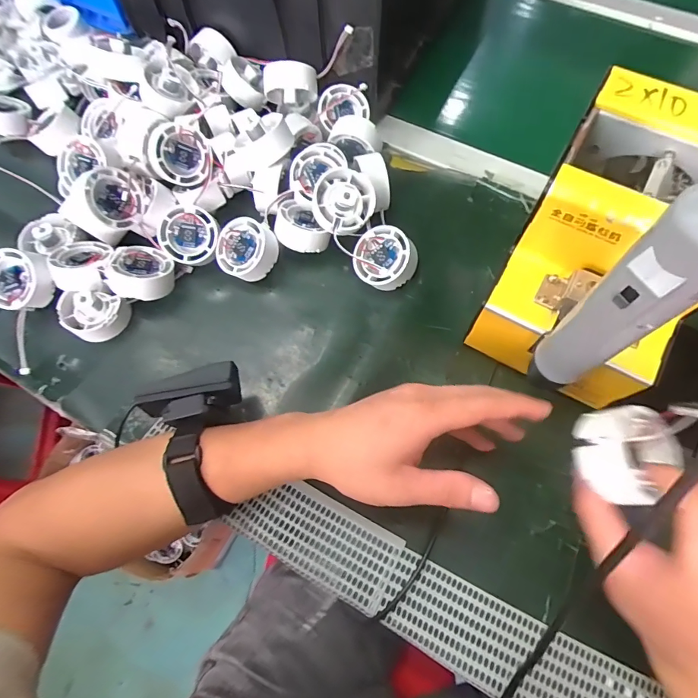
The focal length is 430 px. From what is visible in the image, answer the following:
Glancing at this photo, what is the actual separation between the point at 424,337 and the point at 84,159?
0.36 meters

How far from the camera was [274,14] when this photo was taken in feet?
1.37

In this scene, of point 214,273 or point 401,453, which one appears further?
point 214,273

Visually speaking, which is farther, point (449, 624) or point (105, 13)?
point (105, 13)

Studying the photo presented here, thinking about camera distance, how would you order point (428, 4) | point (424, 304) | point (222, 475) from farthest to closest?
point (428, 4) → point (424, 304) → point (222, 475)

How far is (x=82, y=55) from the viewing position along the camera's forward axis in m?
0.51

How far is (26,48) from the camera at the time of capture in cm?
51.8

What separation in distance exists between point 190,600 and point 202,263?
0.88 m

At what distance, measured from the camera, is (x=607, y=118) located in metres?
0.29

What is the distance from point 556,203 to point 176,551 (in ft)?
2.88

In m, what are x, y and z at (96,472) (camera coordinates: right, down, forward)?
(-0.174, 0.085, 0.292)

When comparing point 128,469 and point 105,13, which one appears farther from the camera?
point 105,13

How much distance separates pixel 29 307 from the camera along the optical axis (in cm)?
41.4

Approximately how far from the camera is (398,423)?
0.26 m

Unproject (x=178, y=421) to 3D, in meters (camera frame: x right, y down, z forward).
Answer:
(-0.121, 0.051, 0.303)

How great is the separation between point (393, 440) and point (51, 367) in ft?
1.11

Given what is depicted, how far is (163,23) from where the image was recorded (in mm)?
504

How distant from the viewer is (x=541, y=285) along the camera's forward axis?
313mm

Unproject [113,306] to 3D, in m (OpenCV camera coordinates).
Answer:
(-0.221, -0.040, 0.399)

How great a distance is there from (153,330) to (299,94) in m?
0.29

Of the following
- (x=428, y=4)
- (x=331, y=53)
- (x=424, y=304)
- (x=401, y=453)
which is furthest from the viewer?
(x=428, y=4)

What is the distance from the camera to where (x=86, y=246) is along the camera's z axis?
16.78 inches

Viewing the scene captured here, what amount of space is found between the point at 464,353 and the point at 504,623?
0.21 metres
